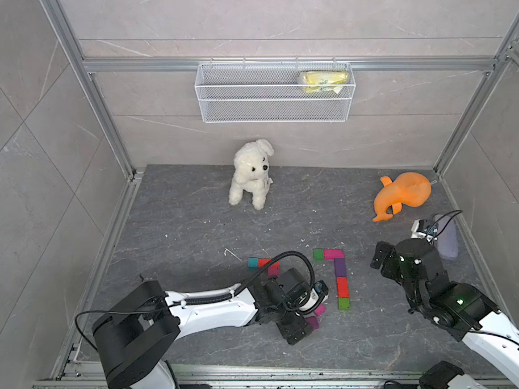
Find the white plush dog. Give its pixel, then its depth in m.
(251, 168), 0.987 m
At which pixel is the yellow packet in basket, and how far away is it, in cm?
(316, 81), 86.8 cm
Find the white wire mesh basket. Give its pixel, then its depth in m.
(226, 85), 0.938 m
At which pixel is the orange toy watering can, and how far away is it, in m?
(410, 189), 1.082 m
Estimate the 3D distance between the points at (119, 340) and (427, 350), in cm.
74.4
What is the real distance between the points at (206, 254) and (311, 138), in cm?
54.2
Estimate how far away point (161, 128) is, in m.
1.130
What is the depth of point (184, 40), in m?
0.898
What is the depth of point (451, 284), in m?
0.580
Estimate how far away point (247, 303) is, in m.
0.585
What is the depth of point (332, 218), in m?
1.093
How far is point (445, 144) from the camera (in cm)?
118.3
